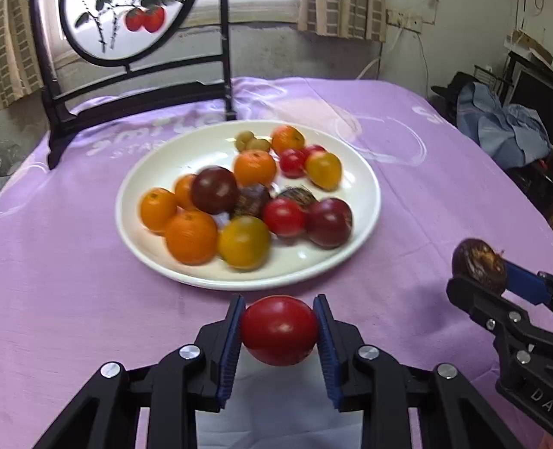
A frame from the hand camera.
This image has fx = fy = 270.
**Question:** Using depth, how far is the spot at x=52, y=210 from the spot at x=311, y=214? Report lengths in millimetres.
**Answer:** 326 mm

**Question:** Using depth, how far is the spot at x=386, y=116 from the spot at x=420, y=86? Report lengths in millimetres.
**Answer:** 944 mm

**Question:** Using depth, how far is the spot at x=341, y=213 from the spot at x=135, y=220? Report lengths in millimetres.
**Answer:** 180 mm

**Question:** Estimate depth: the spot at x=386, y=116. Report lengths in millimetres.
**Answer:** 411 mm

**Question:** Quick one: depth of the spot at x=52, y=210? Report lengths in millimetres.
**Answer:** 256 mm

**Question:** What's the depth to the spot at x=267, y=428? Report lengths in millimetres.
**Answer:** 128 mm

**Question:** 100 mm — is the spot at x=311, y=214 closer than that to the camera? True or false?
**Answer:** false

